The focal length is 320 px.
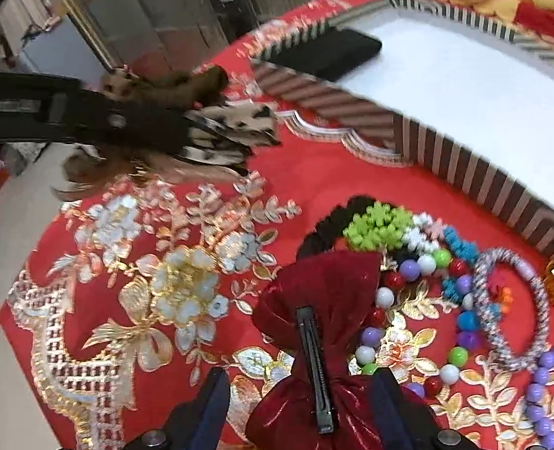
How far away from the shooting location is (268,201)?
0.670ft

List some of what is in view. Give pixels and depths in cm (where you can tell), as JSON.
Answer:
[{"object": "dark red satin bow", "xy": [318, 340], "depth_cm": 12.2}, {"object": "rope bracelet", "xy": [509, 307]}, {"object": "striped box", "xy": [473, 168], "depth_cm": 14.7}, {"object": "tablecloth", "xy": [124, 299], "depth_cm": 19.7}, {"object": "leopard bow", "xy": [218, 132], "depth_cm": 14.0}]

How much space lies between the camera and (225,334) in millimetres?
164

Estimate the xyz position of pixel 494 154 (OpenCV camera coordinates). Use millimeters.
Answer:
(144, -56, 179)

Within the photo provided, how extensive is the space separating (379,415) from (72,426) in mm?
202

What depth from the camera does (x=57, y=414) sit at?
0.162 meters

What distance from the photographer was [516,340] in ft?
0.391

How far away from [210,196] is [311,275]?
0.110m

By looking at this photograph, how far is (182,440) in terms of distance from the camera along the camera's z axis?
0.218 feet

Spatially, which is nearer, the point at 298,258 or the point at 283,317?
the point at 283,317

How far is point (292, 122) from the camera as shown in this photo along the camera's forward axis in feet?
0.800

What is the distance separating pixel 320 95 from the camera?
21.5 cm

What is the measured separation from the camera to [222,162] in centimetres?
14.5

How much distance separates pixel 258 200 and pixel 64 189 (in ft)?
0.393

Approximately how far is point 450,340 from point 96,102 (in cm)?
17.8

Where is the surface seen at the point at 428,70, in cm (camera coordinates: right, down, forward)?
(13.1, -14.8, 24.5)

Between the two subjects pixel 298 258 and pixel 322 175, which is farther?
pixel 322 175
